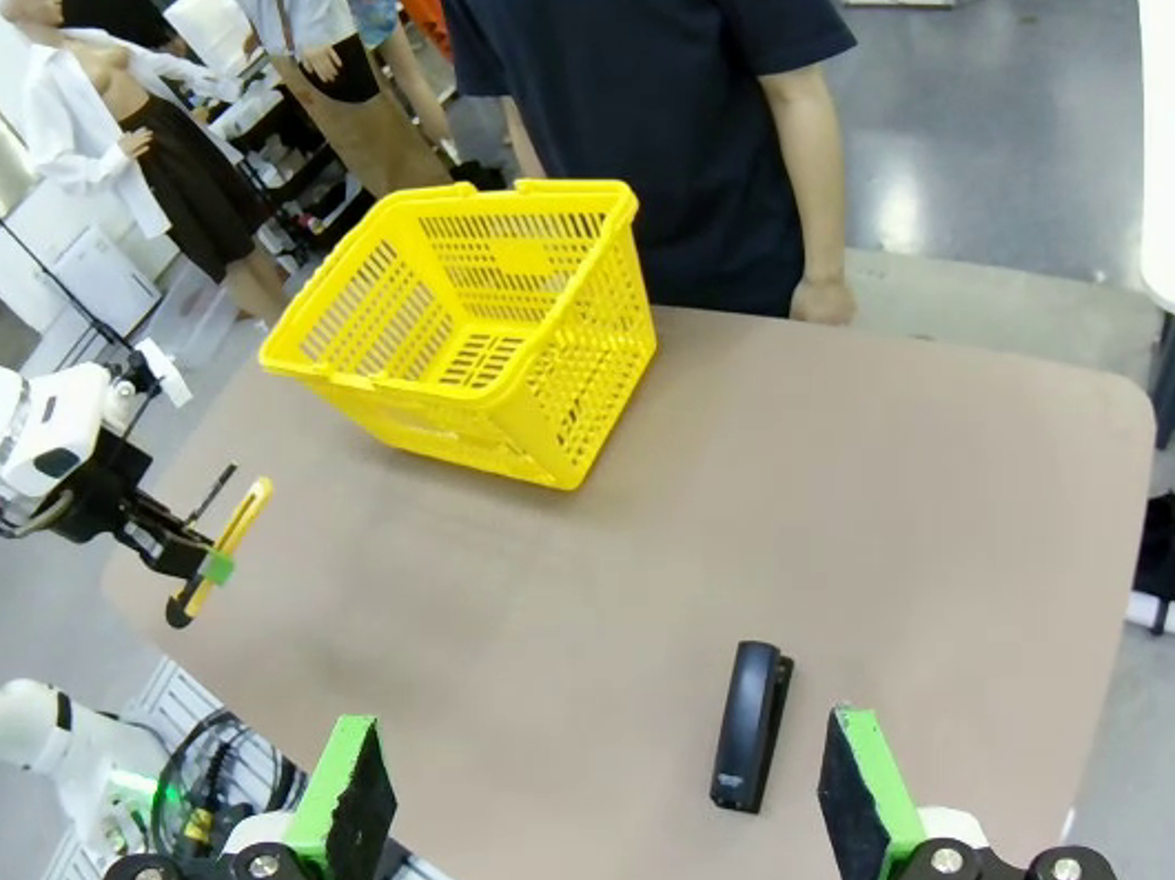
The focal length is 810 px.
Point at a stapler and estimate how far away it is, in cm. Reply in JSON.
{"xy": [750, 723], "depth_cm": 52.4}
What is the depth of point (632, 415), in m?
0.78
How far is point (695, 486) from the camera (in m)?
0.71
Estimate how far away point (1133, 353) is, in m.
1.59
